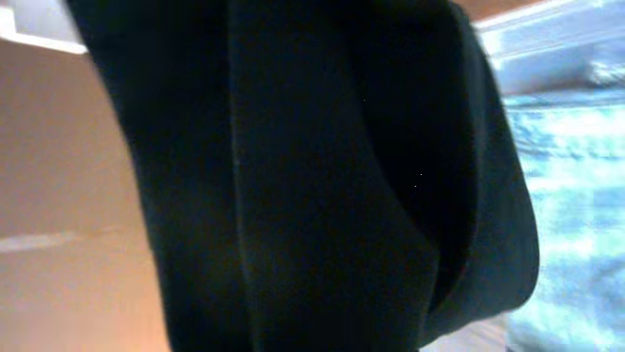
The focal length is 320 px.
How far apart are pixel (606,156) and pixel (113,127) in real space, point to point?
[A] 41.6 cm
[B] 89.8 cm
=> B
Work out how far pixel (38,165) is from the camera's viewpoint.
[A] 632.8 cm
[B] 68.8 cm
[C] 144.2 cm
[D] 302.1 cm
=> B
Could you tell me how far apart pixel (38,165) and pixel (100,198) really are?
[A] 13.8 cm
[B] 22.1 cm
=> A
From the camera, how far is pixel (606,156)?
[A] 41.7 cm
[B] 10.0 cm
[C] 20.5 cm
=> C
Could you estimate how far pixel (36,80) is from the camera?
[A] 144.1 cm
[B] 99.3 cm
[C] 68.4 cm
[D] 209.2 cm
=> C
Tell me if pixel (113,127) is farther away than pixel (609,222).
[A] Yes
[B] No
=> A
